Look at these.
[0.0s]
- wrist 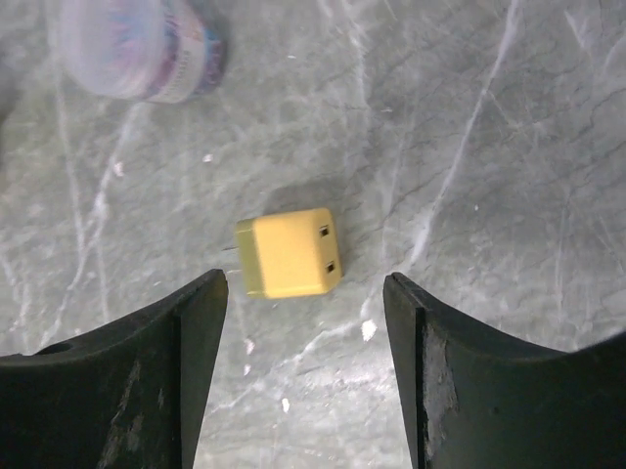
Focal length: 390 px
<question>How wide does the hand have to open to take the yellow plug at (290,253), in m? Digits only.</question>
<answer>0.049</answer>
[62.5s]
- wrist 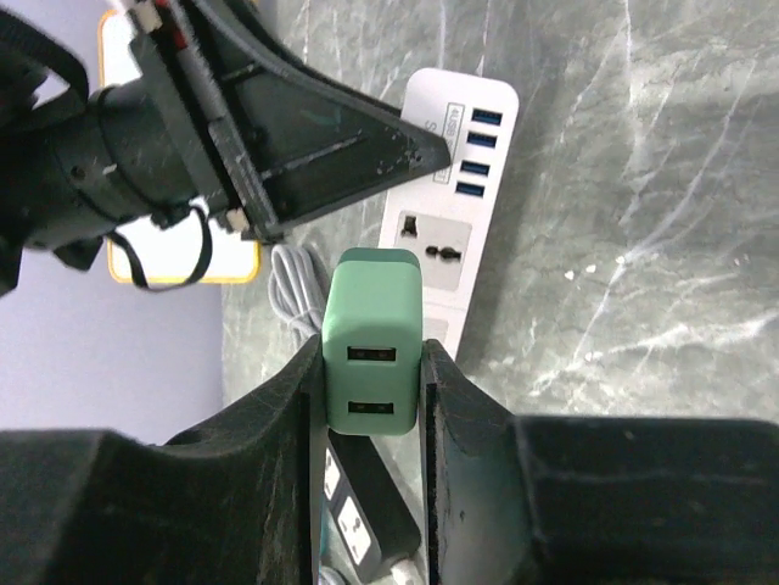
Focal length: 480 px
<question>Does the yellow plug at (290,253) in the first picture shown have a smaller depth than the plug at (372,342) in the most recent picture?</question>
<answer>No.</answer>
